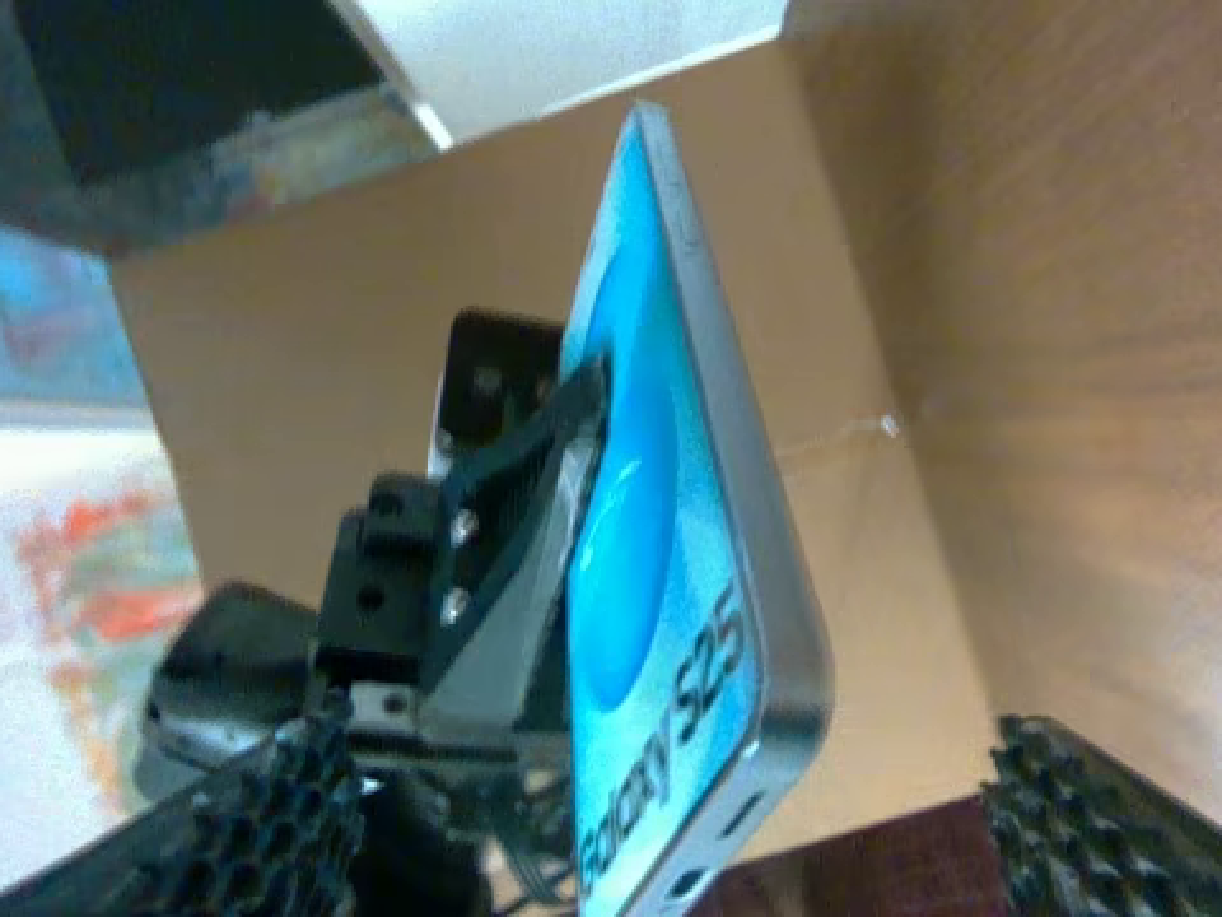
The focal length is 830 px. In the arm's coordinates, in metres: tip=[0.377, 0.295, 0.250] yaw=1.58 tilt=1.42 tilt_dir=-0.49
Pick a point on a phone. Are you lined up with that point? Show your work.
Phone: pixel (696, 625)
Going straight down, the gripper lands at: (673, 760)
Offset right in the picture ≈ -0.014 m, ignoring height (the point only appears right of the landing spot because of the viewpoint)
Offset up in the picture ≈ 0.006 m
Picture right, in the arm's axes = (cos(yaw), sin(yaw)) = (cos(1.58), sin(1.58)) = (-0.009, 1.000)
Picture up, in the arm's axes = (-sin(yaw), cos(yaw)) = (-1.000, -0.009)
Move = offset right * picture right + offset up * picture up = -0.014 * (-0.009, 1.000) + 0.006 * (-1.000, -0.009) = (-0.006, -0.014) m
New position = tip + move = (0.377, 0.295) + (-0.006, -0.014) = (0.371, 0.281) m
Distance to move = sqrt((-0.006)^2 + (-0.014)^2) = 0.015 m
Lined up (within 0.02 m)? 0.015 < 0.02, so yes
